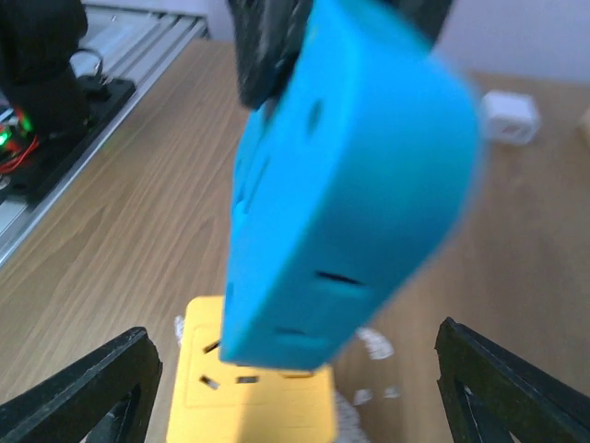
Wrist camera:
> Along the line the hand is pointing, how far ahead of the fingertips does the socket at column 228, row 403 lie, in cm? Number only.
1.6
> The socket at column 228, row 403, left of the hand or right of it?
left
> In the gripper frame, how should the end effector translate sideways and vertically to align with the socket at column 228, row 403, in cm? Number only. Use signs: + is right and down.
[-2.5, 4.4]
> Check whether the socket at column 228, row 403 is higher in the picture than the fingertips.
no
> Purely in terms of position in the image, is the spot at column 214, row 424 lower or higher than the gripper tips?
lower
